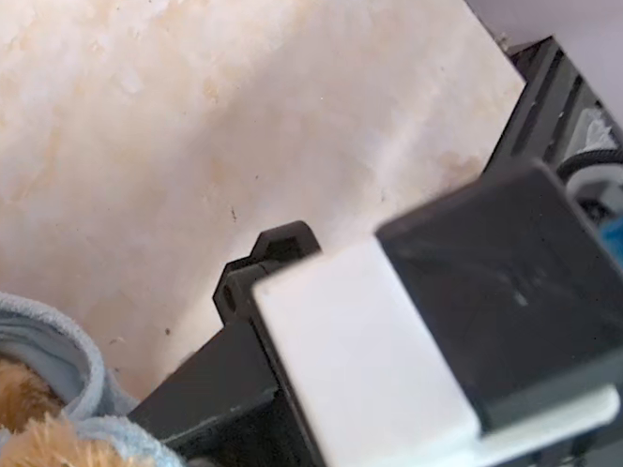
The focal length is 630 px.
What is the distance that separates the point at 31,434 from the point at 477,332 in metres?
0.090

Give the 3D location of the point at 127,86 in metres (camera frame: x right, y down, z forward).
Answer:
(-0.103, -0.078, 0.340)

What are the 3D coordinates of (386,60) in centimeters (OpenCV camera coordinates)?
(4.8, -12.1, 51.0)

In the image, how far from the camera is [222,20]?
405 mm

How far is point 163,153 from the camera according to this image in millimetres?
346

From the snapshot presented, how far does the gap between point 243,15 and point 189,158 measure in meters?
0.115

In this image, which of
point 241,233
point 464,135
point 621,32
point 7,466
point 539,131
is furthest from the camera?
point 621,32

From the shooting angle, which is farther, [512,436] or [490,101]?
[490,101]

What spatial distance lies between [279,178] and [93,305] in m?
0.151

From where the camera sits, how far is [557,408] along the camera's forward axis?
95mm

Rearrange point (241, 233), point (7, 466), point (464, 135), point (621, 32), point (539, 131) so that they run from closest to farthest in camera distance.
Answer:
point (7, 466), point (241, 233), point (464, 135), point (539, 131), point (621, 32)

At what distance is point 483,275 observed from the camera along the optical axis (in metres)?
0.099

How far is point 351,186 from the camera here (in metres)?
0.447

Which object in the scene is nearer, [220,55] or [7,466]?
[7,466]

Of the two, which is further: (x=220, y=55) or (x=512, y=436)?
(x=220, y=55)

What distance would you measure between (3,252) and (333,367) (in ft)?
0.728

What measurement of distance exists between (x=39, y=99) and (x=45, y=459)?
22.4cm

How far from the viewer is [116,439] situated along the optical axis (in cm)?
13.9

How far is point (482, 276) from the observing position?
0.099m

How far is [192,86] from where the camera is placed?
0.373 metres

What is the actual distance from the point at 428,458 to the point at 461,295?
0.83 inches

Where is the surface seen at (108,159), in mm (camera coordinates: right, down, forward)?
(-107, -37, 320)

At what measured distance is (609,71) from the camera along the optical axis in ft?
2.275
